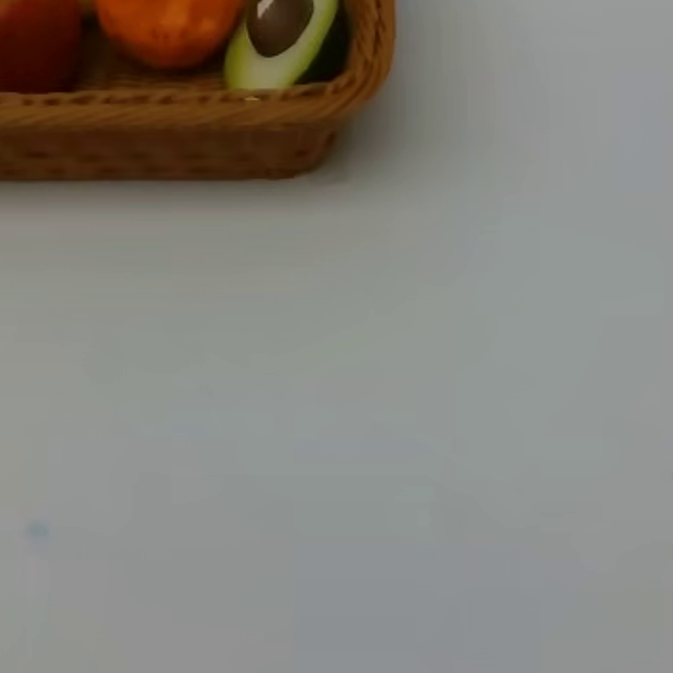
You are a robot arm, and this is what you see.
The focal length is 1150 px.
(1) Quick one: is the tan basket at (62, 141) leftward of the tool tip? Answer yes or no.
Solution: Yes
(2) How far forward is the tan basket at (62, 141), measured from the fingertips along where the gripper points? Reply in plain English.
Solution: The approach-axis offset between the TCP and the tan basket at (62, 141) is 40.7cm.
